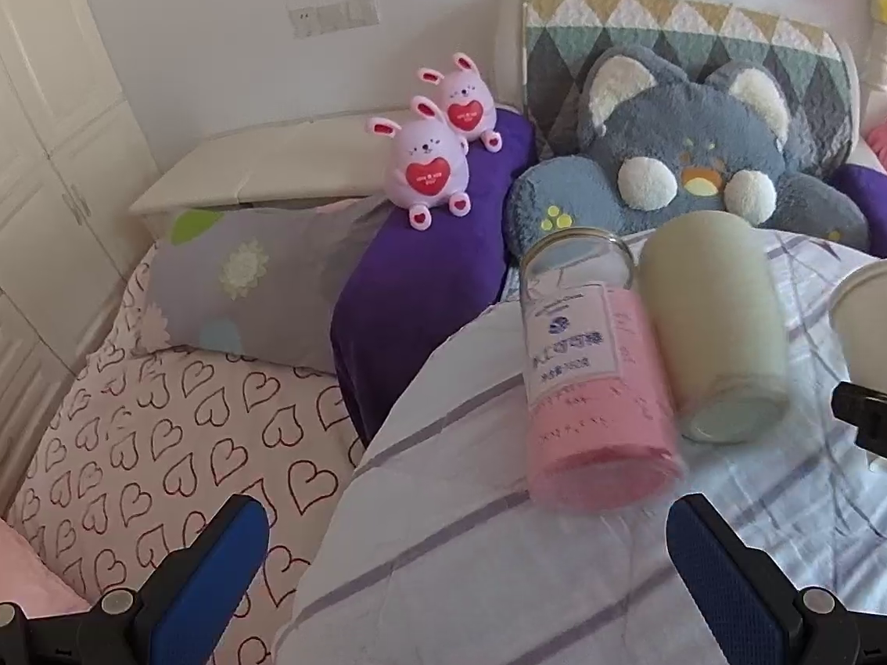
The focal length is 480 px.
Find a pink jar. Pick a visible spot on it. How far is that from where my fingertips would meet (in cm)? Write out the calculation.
Where the fingertips would meet: pixel (463, 485), depth ≈ 13.1 cm
Pink jar: pixel (593, 386), depth ≈ 18.5 cm
Ahead = object depth - fingertip depth = 18.5 - 13.1 = 5.4 cm
Right of the fingertips ≈ 5.1 cm
Down from the fingertips ≈ -2.5 cm
Straight-line distance = √(ahead² + right² + down²) = √(5.4² + 5.1² + (-2.5)²) = 7.8 cm
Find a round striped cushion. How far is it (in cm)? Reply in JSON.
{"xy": [515, 628], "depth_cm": 18.3}
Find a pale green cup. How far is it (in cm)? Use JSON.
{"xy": [714, 323], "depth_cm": 20.0}
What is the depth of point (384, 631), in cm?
18.7
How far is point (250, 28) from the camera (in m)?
1.02
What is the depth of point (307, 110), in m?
1.23
